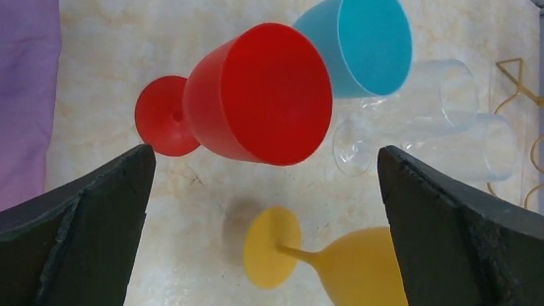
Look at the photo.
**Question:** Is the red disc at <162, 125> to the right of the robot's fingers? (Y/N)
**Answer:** N

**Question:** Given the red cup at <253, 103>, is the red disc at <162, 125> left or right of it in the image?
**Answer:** Left

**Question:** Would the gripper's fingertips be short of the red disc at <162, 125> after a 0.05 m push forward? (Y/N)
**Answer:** Y

